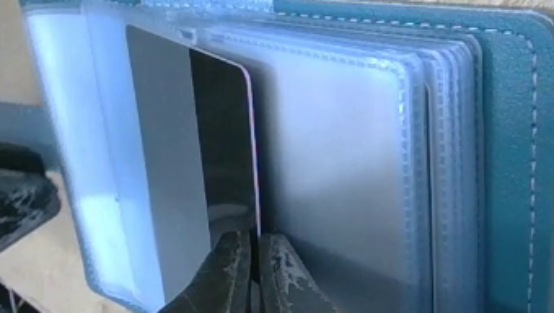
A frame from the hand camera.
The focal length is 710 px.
[request] i need the depth for the surface at 224,36
A rough figure will do.
[reply] Approximately 14 centimeters.
[request] The surface at 230,260 and the surface at 160,219: which one is nearer to the camera?
[reply] The surface at 230,260.
[request] Which is further off, the surface at 163,96 or the surface at 391,258?
[reply] The surface at 163,96.
[request] Depth estimate for the surface at 328,290, please. A rough figure will do.
[reply] Approximately 14 centimeters.
[request] Say how far the surface at 328,290 is from the surface at 391,258. A rough figure will do.
[reply] Approximately 2 centimeters.
